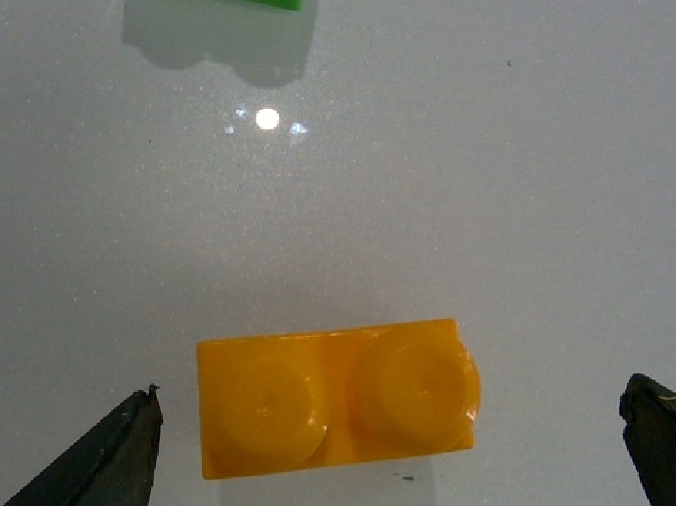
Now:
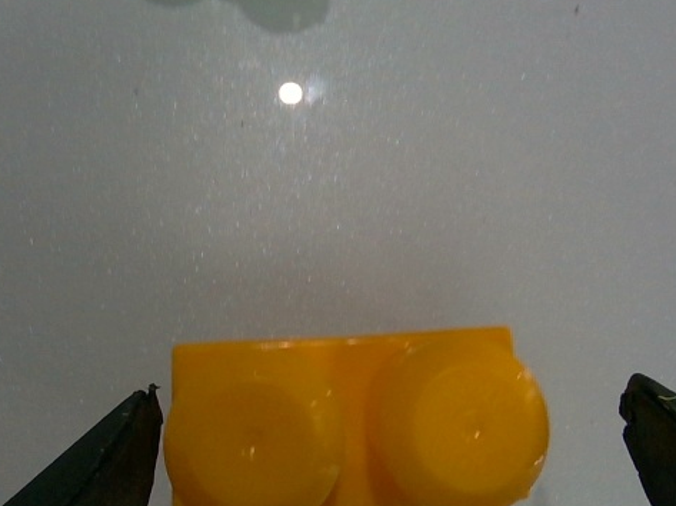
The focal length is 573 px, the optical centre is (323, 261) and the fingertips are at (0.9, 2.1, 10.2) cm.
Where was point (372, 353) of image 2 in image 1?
[349, 342]
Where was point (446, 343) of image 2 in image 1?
[405, 330]
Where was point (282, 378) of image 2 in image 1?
[284, 359]
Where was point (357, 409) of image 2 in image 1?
[340, 383]
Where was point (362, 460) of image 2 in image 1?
[345, 420]
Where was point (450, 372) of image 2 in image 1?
[406, 350]
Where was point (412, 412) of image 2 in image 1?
[379, 380]
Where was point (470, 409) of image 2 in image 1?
[422, 375]
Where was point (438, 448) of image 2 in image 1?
[399, 404]
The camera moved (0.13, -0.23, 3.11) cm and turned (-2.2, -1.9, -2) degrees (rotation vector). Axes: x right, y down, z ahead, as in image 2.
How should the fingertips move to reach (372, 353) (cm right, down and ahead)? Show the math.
In image 1: (349, 342)
Lens distortion: small
Corrected for the turn = (349, 342) rotated by (2.2, 1.9, 2) degrees = (365, 321)
Shift in y = 321 - 353 = -32 px
Pixels from centre = 321 - 261 = 60 px
Depth = (focal length × move down - pixels from centre × move ahead) / shift = (573 × (-0.23) - 60 × 3.11) / (-32) = (-131.79 - 186.6) / (-32) = -318.39 / (-32) = 9.9 cm
Right of the camera = (x - centre x) × depth / focal length = (372 - 323) × 9.9 / 573 = 0.8 cm
Down from the camera = (y - centre y) × depth / focal length = (353 - 261) × 9.9 / 573 = 1.6 cm
Offset = (right, down, depth) - fingertips = (0.8, 1.6, 9.9) - (0.9, 2.1, 10.2) = (-0.1, -0.5, -0.3) cm
If I closed now, would that point be between the fingertips? yes
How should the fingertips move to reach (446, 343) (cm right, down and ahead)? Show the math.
In image 1: (405, 330)
Lens distortion: small
Corrected for the turn = (405, 330) rotated by (2.2, 1.9, 2) degrees = (422, 311)
Shift in y = 311 - 343 = -32 px
Pixels from centre = 311 - 261 = 50 px
Depth = (focal length × move down - pixels from centre × move ahead) / shift = (573 × (-0.23) - 50 × 3.11) / (-32) = (-131.79 - 155.5) / (-32) = -287.29 / (-32) = 9.0 cm
Right of the camera = (x - centre x) × depth / focal length = (446 - 323) × 9.0 / 573 = 1.9 cm
Down from the camera = (y - centre y) × depth / focal length = (343 - 261) × 9.0 / 573 = 1.3 cm
Offset = (right, down, depth) - fingertips = (1.9, 1.3, 9.0) - (0.9, 2.1, 10.2) = (1.0, -0.8, -1.2) cm
If I closed now, would that point be between the fingertips? maybe
